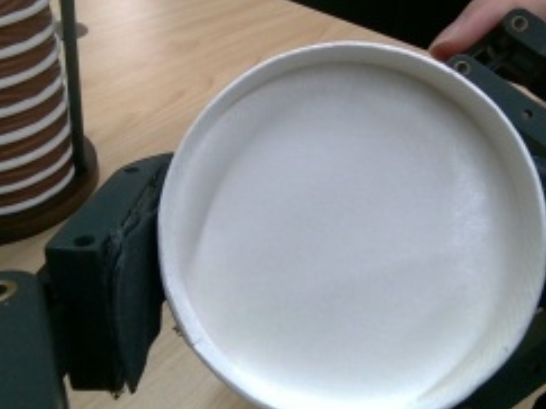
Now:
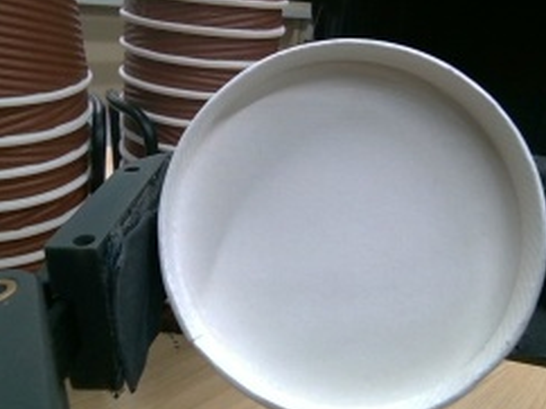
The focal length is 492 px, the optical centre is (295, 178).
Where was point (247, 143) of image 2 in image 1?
moved
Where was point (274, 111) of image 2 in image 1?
moved
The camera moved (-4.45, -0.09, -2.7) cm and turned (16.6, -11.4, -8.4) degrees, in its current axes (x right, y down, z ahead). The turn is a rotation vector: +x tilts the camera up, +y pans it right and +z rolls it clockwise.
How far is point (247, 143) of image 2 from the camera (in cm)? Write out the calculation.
In image 1: it moved, so can't triangulate
Depth ~ 9.4 cm
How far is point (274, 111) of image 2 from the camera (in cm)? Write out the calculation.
In image 1: it moved, so can't triangulate
Depth ~ 9.3 cm
